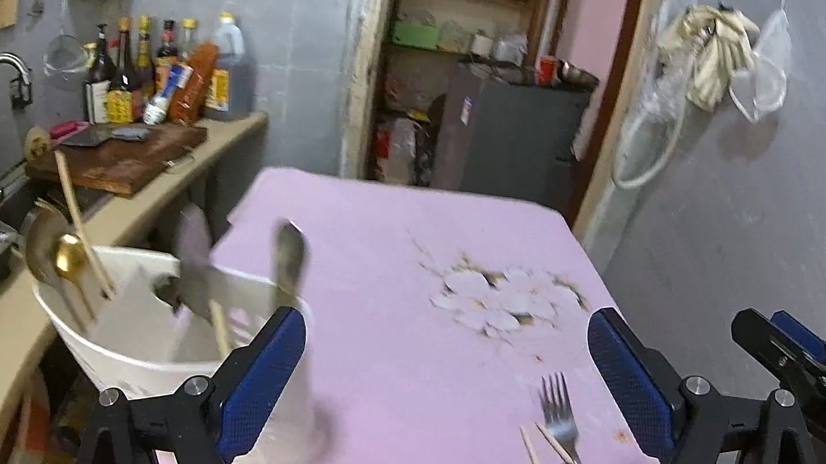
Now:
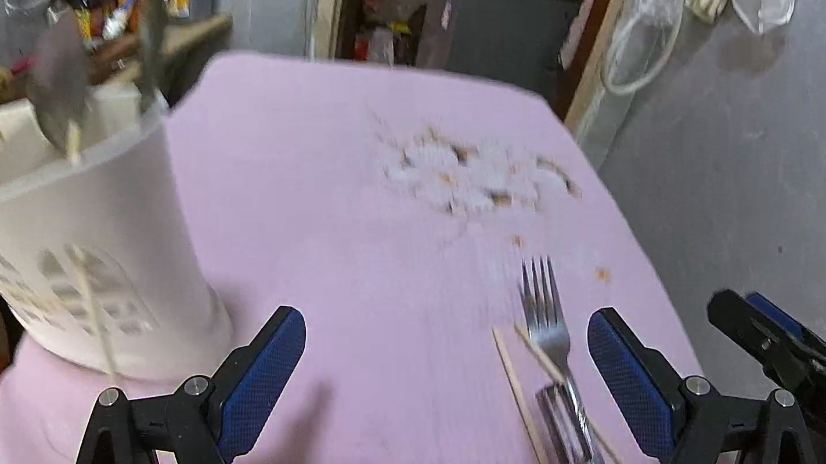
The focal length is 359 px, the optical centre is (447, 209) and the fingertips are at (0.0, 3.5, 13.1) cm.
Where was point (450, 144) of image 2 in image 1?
[482, 271]
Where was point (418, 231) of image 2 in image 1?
[459, 353]
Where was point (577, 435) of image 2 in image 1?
out of view
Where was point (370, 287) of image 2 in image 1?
[427, 400]
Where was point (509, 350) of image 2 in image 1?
[532, 440]
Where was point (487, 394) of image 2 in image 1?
out of view
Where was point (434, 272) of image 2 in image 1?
[475, 386]
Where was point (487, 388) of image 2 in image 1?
out of view
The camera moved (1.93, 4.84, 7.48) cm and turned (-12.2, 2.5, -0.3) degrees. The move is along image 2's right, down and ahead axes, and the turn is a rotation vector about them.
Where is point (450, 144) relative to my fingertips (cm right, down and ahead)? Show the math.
Same point in image 1: (482, 271)
Lens distortion: small
With the camera's turn undone = (482, 271) rotated by (12.2, -2.5, 0.3) degrees = (466, 194)
Shift in y = 194 - 144 = 50 px
Pixels from centre = 194 - 209 = -15 px
Depth = (focal length · move down - pixels from centre · move ahead) / shift = (359 · 4.84 - (-15) · 7.48) / 50 = (1737.56 - (-112.2)) / 50 = 1849.76 / 50 = 37.0 cm
Right of the camera ≈ 0.4 cm
Down from the camera ≈ -6.9 cm
Offset = (right, down, depth) - fingertips = (0.4, -6.9, 37.0) - (0.0, 3.5, 13.1) = (0.4, -10.4, 23.9) cm
Between the fingers? no
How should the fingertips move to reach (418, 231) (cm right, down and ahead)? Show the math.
Same point in image 1: (459, 353)
Lens distortion: too large to triangulate
Estimated depth ≈ 25.4 cm
Right of the camera = (x - centre x) · depth / focal length = (418 - 447) · 25.4 / 359 = -2.1 cm
Down from the camera = (y - centre y) · depth / focal length = (231 - 209) · 25.4 / 359 = 1.6 cm
Offset = (right, down, depth) - fingertips = (-2.1, 1.6, 25.4) - (0.0, 3.5, 13.1) = (-2.1, -1.9, 12.3) cm
Between the fingers? no
